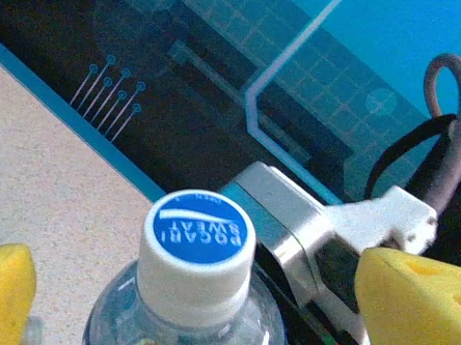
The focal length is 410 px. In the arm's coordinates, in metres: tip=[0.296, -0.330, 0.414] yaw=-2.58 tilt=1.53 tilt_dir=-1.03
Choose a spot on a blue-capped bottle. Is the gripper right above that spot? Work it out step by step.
Blue-capped bottle: pixel (190, 306)
Spot straight below the gripper: (194, 266)
Error right in the picture ≈ -0.003 m
Error up in the picture ≈ -0.014 m
Picture right, in the arm's axes = (cos(yaw), sin(yaw)) = (cos(-2.58), sin(-2.58)) = (-0.846, -0.533)
Picture up, in the arm's axes = (-sin(yaw), cos(yaw)) = (0.533, -0.846)
Move = error right × picture right + error up × picture up = -0.003 × (-0.846, -0.533) + (-0.014) × (0.533, -0.846) = (-0.005, 0.013) m
Target = tip + move = (0.296, -0.330) + (-0.005, 0.013) = (0.291, -0.317) m
Length of the move = √((-0.005)² + 0.013²) = 0.014 m
Lined up (within 0.02 m)? 0.014 < 0.02, so yes
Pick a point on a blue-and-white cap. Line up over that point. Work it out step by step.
Blue-and-white cap: pixel (199, 235)
Spot straight below the gripper: (194, 266)
Error right in the picture ≈ -0.009 m
Error up in the picture ≈ -0.007 m (as if seen from straight overhead; perspective puts the point's pixel above the landing spot)
Picture right, in the arm's axes = (cos(yaw), sin(yaw)) = (cos(-2.58), sin(-2.58)) = (-0.846, -0.533)
Picture up, in the arm's axes = (-sin(yaw), cos(yaw)) = (0.533, -0.846)
Move = error right × picture right + error up × picture up = -0.009 × (-0.846, -0.533) + (-0.007) × (0.533, -0.846) = (0.004, 0.011) m
Target = tip + move = (0.296, -0.330) + (0.004, 0.011) = (0.300, -0.319) m
Length of the move = √(0.004² + 0.011²) = 0.012 m
Lined up before moving (within 0.02 m)? 0.012 < 0.02, so yes
